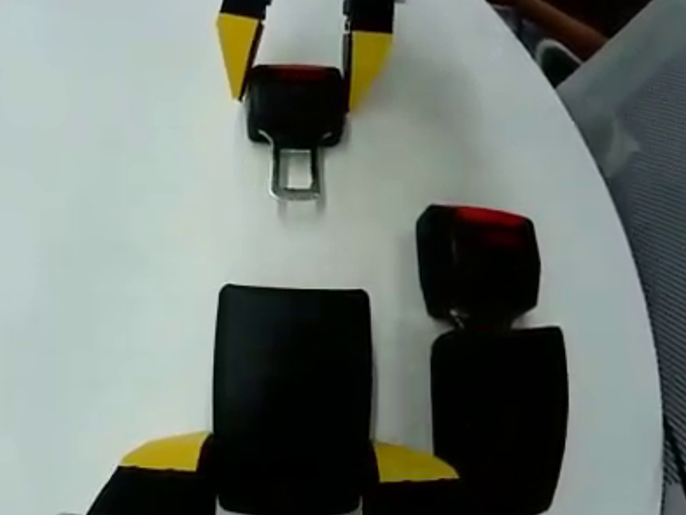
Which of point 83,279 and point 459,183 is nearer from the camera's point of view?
point 83,279

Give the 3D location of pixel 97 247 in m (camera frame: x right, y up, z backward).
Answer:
(-0.111, 0.005, -0.143)

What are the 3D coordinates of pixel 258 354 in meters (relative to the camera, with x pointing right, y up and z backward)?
(-0.025, -0.030, -0.109)

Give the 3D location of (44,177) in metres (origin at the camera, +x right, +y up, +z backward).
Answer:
(-0.162, 0.046, -0.153)

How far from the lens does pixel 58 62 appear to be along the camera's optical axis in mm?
200

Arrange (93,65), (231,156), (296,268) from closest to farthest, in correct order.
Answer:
(296,268), (231,156), (93,65)

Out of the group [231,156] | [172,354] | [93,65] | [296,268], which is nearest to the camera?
[172,354]

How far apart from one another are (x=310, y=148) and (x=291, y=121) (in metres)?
0.016

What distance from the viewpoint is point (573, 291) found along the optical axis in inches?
7.14

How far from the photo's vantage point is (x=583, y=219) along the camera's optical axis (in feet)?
0.682

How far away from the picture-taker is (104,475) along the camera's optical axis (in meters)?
0.103

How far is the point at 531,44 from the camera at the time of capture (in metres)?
0.584

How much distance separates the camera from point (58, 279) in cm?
13.3

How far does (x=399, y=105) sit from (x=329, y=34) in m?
0.090

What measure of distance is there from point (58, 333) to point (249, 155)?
0.126 m

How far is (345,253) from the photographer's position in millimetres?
164

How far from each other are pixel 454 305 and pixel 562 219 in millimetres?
120

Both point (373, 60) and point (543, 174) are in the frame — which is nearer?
point (373, 60)

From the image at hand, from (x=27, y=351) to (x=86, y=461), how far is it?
57mm

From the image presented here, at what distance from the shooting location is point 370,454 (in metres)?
0.099

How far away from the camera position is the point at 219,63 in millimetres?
212

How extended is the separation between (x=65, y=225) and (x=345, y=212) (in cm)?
13.9

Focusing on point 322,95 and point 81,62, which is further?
point 81,62
